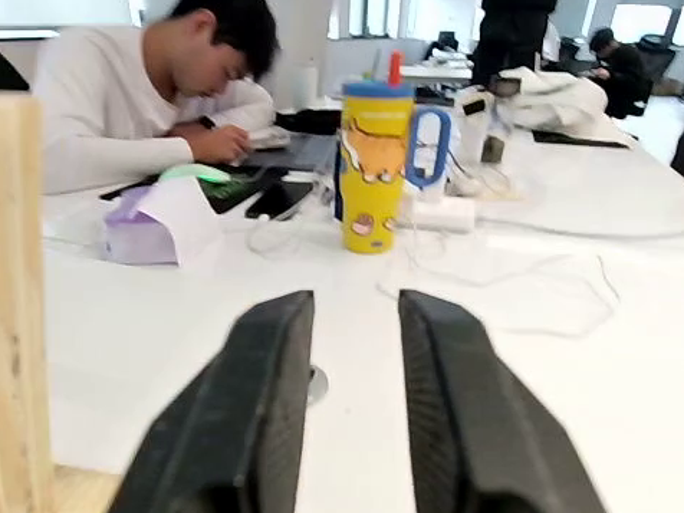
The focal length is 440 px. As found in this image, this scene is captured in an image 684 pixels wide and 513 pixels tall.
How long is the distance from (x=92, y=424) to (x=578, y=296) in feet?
1.598

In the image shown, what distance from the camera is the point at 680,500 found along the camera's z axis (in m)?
0.261

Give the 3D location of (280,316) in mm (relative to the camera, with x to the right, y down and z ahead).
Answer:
(-12, 12, 83)

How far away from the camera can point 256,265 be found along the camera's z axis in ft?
1.816

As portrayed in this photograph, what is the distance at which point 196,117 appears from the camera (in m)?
1.208

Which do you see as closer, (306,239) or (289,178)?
(306,239)

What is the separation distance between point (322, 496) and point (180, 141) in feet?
2.796

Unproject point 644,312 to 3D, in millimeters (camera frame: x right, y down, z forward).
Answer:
(322, 60, 463)

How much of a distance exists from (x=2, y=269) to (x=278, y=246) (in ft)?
1.506

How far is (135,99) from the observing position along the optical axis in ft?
3.305

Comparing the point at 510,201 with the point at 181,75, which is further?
the point at 181,75

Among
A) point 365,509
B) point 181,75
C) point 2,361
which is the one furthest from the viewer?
point 181,75

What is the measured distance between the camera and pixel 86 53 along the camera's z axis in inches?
35.70

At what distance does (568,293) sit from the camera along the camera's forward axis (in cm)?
49.7

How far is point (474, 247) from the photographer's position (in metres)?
0.610

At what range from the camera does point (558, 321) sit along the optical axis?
1.461 ft

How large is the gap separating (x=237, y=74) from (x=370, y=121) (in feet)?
2.248

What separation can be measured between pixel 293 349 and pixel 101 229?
24.51 inches

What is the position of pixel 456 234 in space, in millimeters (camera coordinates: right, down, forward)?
(169, -31, 649)

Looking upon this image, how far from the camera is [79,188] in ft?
2.655

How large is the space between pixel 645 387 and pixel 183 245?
1.654ft

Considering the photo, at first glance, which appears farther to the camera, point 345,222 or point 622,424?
point 345,222

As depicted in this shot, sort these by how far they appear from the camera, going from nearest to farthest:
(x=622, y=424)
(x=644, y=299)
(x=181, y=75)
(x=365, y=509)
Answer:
(x=365, y=509)
(x=622, y=424)
(x=644, y=299)
(x=181, y=75)
